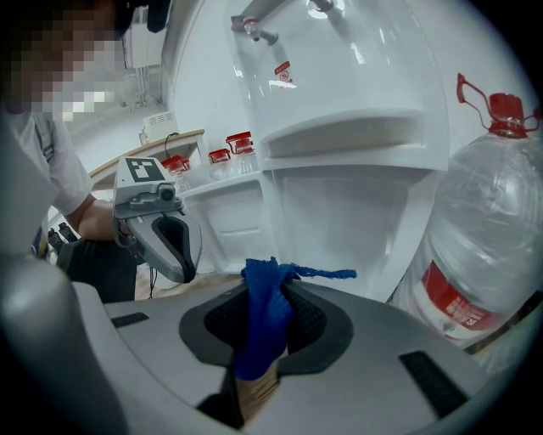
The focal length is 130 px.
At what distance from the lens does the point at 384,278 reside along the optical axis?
0.20 meters

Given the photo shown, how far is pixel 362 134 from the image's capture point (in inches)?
4.04

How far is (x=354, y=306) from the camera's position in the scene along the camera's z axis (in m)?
0.06

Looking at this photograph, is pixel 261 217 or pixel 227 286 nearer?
pixel 227 286

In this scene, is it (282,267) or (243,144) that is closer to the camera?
(282,267)

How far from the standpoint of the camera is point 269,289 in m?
0.09

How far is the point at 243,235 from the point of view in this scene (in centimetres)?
38.6

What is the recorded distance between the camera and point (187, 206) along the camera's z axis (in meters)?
0.34

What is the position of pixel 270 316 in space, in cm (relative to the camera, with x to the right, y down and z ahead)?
(-0.2, 7.2, 7.8)

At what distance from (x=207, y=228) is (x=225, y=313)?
36.4cm

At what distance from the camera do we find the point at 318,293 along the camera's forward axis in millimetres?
73

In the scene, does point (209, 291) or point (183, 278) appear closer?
point (209, 291)

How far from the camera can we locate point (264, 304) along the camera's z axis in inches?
3.24

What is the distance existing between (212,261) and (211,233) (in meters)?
0.11

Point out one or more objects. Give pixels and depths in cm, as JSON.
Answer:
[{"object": "blue cloth", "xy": [265, 315], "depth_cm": 7.9}]

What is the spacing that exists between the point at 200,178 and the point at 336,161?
1.536 feet

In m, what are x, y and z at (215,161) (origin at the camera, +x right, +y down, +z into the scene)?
(-0.252, -0.239, 0.520)
